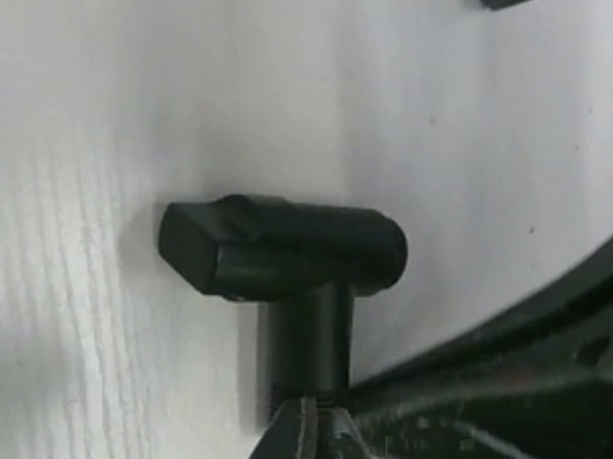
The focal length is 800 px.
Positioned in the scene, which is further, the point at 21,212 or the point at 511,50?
the point at 511,50

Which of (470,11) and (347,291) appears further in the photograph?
(470,11)

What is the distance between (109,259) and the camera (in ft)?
0.597

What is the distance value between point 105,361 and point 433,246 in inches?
4.38

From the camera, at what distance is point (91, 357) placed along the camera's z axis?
179 mm

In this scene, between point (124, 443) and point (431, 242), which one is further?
point (431, 242)

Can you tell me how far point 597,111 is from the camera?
0.304 m

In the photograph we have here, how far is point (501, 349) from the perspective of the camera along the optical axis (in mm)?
194

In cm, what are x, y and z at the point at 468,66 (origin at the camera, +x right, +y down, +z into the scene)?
(5.1, -5.0, 25.8)

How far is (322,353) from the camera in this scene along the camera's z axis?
0.198m

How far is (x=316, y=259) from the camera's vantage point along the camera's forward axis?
0.190m

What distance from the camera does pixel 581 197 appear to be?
11.72 inches

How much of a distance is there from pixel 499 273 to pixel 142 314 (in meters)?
0.131

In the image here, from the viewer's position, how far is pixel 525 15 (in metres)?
0.276

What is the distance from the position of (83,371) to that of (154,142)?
0.055 meters

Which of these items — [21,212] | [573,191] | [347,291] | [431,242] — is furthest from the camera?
[573,191]

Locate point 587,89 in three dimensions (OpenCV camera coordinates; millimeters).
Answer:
(102, -50, 299)

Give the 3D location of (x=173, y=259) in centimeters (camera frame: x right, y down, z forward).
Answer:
(-3.0, 0.7, 18.3)

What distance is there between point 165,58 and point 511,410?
116mm

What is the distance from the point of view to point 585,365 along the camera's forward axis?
167mm

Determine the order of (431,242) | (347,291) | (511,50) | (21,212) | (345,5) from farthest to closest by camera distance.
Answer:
(511,50) > (431,242) > (345,5) > (347,291) > (21,212)

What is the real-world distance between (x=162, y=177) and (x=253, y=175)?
0.026 metres

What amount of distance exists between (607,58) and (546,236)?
0.247 ft
